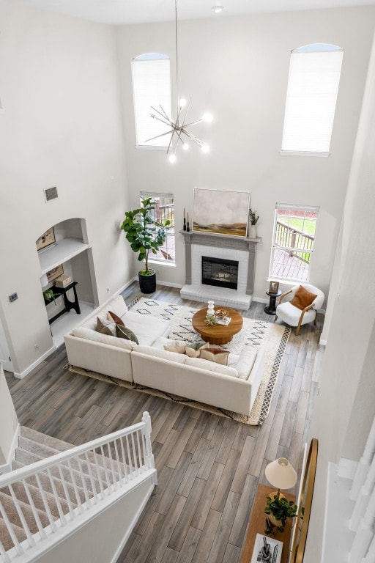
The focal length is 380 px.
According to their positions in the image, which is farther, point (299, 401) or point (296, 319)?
point (296, 319)

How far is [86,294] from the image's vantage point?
8930 mm

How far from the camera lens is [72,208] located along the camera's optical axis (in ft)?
24.3

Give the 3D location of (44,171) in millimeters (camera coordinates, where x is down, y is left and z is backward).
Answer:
(-1893, 2460, -6539)

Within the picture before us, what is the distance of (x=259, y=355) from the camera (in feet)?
20.2

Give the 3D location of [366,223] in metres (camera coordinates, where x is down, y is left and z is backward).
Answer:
(-0.26, -0.81, -1.72)

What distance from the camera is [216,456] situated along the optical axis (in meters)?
5.29

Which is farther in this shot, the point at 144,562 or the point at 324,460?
the point at 144,562

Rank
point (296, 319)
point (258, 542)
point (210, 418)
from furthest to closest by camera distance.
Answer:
1. point (296, 319)
2. point (210, 418)
3. point (258, 542)

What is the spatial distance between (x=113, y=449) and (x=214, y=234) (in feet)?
16.9

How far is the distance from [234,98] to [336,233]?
341 centimetres

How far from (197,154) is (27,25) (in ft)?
12.8

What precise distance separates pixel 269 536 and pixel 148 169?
7.53 m

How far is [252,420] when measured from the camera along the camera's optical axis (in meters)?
5.84

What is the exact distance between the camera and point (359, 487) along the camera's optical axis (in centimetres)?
128

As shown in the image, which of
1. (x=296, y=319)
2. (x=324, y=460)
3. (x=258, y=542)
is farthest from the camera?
(x=296, y=319)

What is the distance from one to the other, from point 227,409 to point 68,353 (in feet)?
9.75

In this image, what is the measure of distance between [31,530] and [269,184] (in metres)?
7.05

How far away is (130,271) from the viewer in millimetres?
10094

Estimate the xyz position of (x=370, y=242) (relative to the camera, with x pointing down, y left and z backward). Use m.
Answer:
(-0.15, -0.71, -1.48)

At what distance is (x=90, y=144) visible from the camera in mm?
7664

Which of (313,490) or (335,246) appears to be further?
(335,246)

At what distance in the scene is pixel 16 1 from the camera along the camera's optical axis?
546 centimetres
